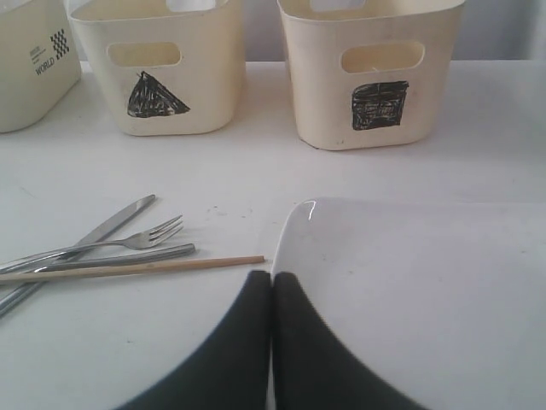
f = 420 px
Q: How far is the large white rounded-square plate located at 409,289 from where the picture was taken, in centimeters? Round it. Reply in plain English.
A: The z-distance from the camera to the large white rounded-square plate located at 409,289 is 32 cm.
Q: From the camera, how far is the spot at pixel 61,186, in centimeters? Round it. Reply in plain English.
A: The camera is separated from the spot at pixel 61,186 by 49 cm.
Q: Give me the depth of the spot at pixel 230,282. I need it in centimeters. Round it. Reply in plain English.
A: The camera sees the spot at pixel 230,282 at a depth of 35 cm.
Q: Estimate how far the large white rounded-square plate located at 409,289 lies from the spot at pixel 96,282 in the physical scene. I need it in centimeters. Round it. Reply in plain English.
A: The large white rounded-square plate located at 409,289 lies at a distance from the spot at pixel 96,282 of about 26 cm.
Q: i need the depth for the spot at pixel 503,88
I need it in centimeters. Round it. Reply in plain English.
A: The spot at pixel 503,88 appears at a camera distance of 58 cm.
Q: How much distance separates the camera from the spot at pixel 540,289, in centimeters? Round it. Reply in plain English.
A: The spot at pixel 540,289 sits 31 cm from the camera.
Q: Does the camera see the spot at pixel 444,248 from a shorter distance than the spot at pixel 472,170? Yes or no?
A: Yes
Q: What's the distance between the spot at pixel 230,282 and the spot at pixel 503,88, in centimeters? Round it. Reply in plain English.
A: The segment joining the spot at pixel 230,282 and the spot at pixel 503,88 has a length of 47 cm.
